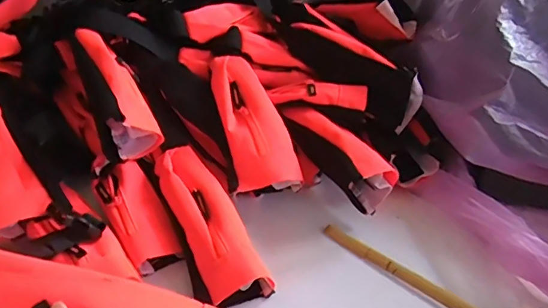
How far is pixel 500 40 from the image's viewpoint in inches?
26.06

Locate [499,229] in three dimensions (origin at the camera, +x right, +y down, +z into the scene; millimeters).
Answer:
(277, 93, 588)

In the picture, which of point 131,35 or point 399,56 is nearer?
point 131,35

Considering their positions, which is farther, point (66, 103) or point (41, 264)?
point (66, 103)

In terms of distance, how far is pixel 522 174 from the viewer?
67.3 cm

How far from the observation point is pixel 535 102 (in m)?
0.65

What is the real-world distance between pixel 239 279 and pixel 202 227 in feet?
0.25

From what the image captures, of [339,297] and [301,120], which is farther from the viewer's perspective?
[301,120]

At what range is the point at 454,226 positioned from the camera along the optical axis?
649 millimetres

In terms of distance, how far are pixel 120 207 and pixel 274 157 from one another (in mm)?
200

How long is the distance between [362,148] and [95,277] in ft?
1.25

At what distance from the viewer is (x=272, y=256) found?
600 mm

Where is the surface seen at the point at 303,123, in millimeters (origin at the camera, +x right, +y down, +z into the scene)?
(41, -42, 670)

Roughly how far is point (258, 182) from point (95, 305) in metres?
0.30

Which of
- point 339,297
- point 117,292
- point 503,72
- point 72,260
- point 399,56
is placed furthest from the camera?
point 399,56

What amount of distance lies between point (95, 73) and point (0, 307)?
0.35 meters

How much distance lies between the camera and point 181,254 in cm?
57.1

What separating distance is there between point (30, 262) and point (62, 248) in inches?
7.09

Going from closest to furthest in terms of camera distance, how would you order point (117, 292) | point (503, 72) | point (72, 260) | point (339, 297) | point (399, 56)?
1. point (117, 292)
2. point (72, 260)
3. point (339, 297)
4. point (503, 72)
5. point (399, 56)

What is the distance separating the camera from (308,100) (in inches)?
26.99

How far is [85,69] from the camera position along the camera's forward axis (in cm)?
62.3

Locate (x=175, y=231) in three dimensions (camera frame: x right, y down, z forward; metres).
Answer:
(-0.120, 0.095, 0.586)

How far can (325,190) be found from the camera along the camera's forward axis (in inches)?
27.17
